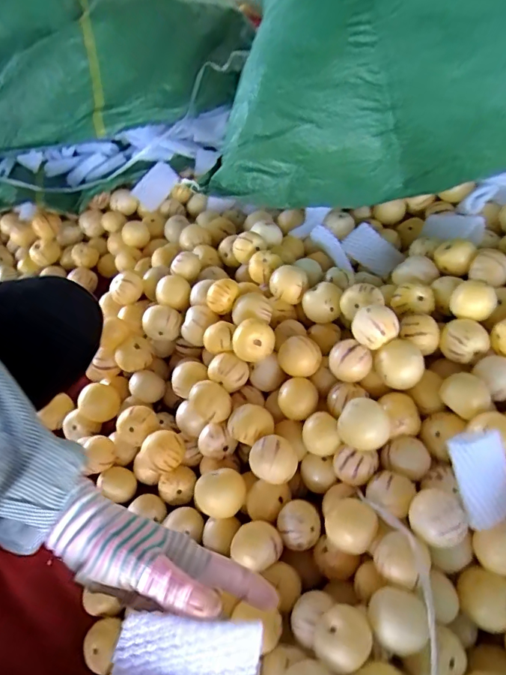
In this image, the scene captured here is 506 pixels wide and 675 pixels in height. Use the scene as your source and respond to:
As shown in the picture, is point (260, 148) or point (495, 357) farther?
point (260, 148)

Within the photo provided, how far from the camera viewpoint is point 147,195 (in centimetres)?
90.3

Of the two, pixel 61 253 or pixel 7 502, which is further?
pixel 61 253

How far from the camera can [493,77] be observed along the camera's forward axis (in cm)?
52.0

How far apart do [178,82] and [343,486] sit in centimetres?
75.7

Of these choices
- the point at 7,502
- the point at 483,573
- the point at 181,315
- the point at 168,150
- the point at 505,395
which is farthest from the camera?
the point at 168,150

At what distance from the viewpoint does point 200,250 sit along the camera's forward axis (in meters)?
0.731

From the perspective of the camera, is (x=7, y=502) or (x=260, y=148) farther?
(x=260, y=148)

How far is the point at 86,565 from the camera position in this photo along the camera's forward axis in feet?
1.046

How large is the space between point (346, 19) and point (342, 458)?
51.3cm

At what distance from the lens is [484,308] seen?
535 mm

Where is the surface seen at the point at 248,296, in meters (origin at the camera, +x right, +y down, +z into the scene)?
(-0.005, -0.053, 0.601)

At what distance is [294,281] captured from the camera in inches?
24.12

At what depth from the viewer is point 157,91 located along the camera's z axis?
84.7cm

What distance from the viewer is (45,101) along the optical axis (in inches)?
33.09

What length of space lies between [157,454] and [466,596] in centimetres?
35.3

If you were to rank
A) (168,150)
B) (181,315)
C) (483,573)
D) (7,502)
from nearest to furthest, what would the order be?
(7,502) < (483,573) < (181,315) < (168,150)

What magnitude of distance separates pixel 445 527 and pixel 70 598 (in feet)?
1.378

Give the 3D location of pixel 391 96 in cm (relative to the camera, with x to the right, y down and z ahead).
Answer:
(17.0, -29.5, 56.8)

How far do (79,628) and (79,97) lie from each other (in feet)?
2.775

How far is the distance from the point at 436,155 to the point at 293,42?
0.780 ft

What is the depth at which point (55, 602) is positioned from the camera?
528mm

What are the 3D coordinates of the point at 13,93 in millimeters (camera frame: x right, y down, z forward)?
(-434, -441, 840)
